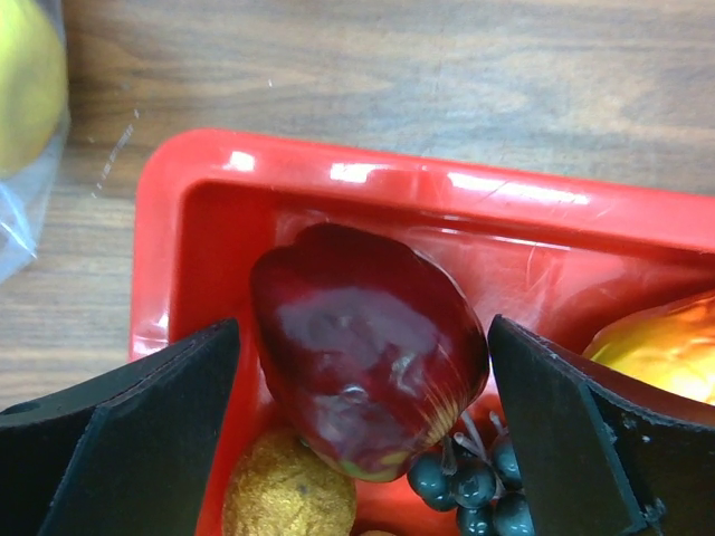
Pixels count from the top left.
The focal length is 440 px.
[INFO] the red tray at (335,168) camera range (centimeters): 11.5
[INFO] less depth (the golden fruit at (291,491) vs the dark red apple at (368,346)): dark red apple
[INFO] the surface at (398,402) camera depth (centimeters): 12.2
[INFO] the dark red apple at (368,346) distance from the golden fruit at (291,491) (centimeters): 8.2
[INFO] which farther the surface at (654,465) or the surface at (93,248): surface at (93,248)
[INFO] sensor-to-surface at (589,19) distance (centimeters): 17.6
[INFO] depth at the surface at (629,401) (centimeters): 7.6
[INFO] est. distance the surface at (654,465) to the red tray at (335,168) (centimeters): 9.1
